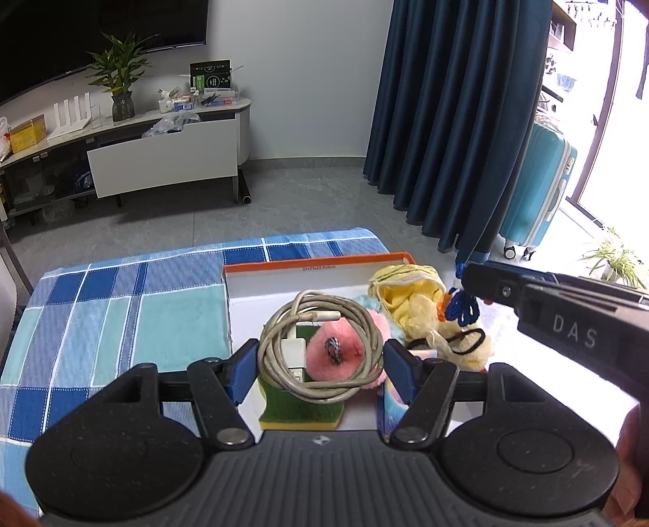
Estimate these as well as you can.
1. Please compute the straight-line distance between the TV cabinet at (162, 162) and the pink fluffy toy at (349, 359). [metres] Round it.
0.95 metres.
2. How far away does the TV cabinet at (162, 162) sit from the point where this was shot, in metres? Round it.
0.83 metres.
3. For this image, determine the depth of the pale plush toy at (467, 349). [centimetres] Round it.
22 centimetres.
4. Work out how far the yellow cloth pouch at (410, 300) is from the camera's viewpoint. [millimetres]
264 millimetres.
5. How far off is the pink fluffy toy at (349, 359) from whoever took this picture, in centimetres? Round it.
18 centimetres.
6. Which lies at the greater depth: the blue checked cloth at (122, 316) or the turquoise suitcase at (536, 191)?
The turquoise suitcase.
